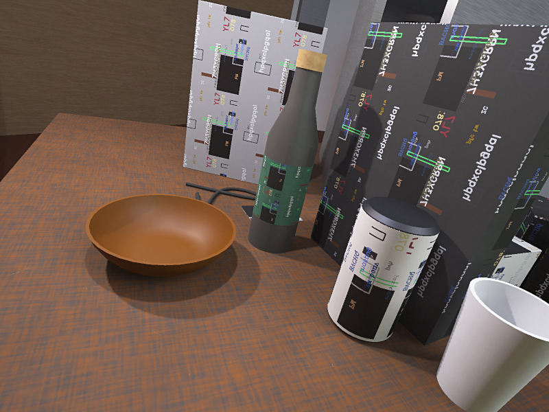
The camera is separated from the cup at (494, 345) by 23 cm.
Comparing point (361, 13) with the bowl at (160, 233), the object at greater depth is point (361, 13).
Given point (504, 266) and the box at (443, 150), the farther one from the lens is point (504, 266).
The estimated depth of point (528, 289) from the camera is 43 cm.
